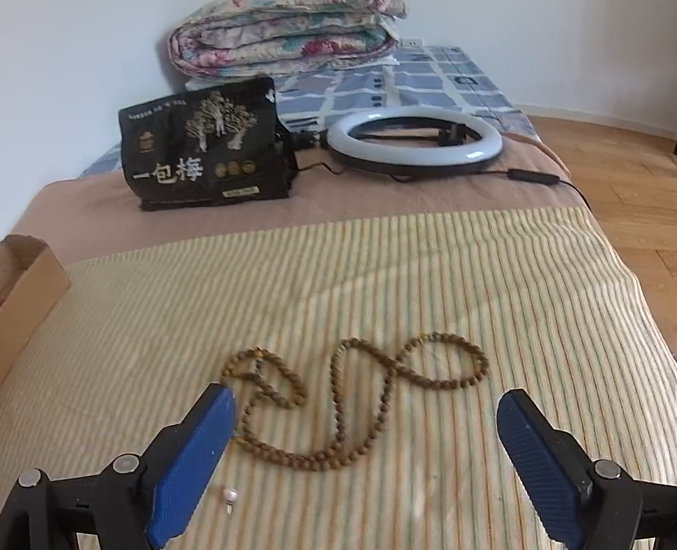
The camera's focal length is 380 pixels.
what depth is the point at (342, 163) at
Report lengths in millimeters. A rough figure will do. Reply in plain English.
I'd estimate 503 mm.
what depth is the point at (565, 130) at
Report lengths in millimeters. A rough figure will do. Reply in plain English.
I'd estimate 1342 mm.
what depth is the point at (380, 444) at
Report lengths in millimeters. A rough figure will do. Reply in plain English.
I'd estimate 220 mm.
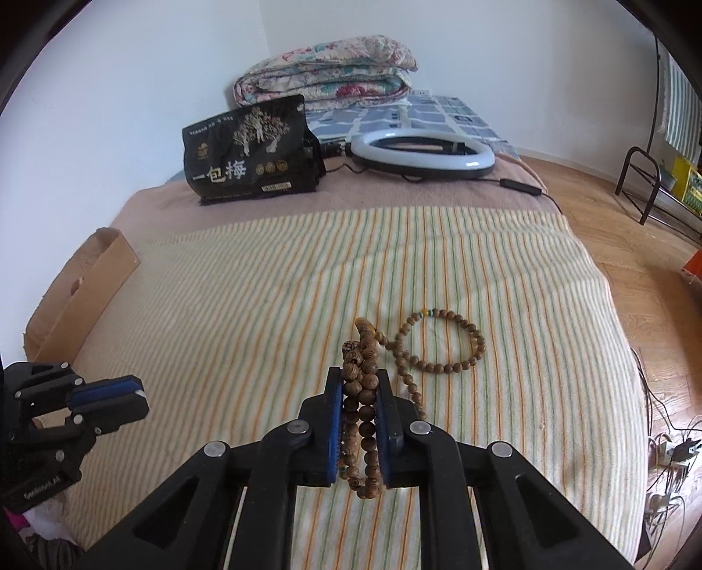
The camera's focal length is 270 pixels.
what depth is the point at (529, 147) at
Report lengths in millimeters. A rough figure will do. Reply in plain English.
I'd estimate 1170 mm.
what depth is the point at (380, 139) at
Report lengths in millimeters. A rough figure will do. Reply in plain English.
I'd estimate 460 mm.
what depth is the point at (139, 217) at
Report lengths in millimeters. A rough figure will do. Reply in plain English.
I'd estimate 457 mm.
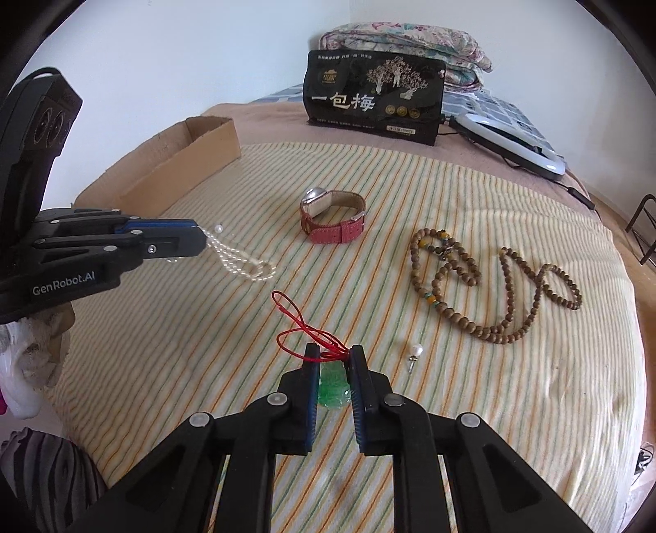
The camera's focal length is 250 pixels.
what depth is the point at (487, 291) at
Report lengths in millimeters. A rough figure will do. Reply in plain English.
I'd estimate 175 mm.
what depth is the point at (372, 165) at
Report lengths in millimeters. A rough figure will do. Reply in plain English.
I'd estimate 287 mm.
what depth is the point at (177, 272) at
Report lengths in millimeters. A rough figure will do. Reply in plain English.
I'd estimate 205 mm.
